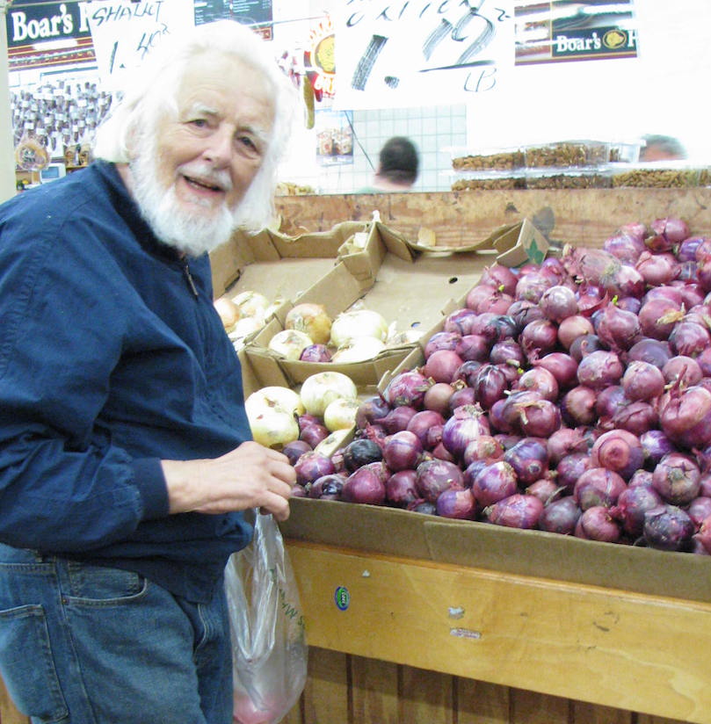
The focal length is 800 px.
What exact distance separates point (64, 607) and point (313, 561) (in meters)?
0.63

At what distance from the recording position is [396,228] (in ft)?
9.99

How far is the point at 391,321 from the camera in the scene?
2.71 metres

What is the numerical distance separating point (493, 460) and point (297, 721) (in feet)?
2.62

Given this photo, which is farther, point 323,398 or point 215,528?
point 323,398

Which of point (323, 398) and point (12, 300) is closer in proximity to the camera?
point (12, 300)

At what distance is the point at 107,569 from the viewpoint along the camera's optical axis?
1.15 meters

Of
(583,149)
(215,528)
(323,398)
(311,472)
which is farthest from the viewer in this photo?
(583,149)

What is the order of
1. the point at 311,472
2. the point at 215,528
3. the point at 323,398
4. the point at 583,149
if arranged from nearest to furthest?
1. the point at 215,528
2. the point at 311,472
3. the point at 323,398
4. the point at 583,149

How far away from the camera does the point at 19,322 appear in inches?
39.8

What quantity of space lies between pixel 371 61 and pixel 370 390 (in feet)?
4.44

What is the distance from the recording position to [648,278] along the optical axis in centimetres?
206

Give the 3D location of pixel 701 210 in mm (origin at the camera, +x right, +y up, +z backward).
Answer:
(1052, 460, -2416)

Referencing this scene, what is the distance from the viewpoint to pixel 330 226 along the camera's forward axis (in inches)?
129

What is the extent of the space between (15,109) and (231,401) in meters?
5.14

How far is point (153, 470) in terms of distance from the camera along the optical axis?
3.61 ft

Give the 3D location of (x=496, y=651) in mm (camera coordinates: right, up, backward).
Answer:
(265, -542, -1489)

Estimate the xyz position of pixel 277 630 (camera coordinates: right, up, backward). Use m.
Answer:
(-0.16, -0.55, -1.63)

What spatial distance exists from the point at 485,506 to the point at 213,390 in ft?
1.93

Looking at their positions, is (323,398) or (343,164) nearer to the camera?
(323,398)

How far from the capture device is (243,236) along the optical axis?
3178 millimetres

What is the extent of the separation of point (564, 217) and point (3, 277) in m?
2.02

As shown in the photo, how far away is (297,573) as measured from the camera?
5.58 ft
